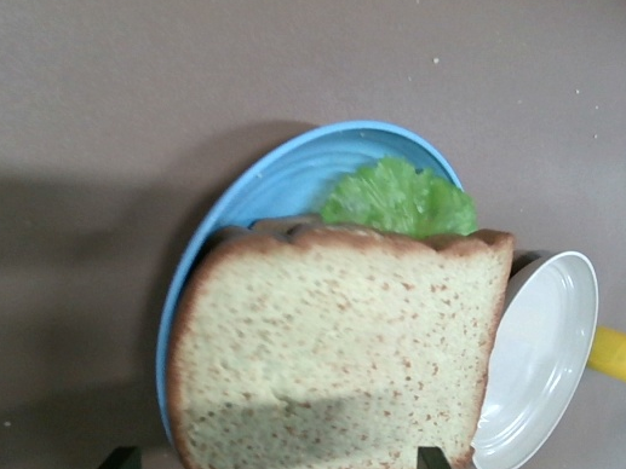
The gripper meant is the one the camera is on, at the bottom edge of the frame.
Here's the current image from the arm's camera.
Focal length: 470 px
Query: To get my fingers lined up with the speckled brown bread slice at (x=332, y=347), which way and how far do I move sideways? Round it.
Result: Right by 2 centimeters
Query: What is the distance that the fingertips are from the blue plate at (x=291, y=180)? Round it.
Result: 11 centimeters
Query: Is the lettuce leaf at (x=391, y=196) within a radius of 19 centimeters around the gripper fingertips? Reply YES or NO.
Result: YES
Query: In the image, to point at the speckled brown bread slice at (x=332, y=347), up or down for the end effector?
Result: Up
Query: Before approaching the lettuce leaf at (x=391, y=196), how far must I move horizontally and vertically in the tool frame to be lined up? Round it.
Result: Right by 5 centimeters, then up by 10 centimeters
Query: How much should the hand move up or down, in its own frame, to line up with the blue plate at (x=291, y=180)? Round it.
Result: Up by 10 centimeters
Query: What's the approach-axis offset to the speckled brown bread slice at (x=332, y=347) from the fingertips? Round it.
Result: 3 centimeters
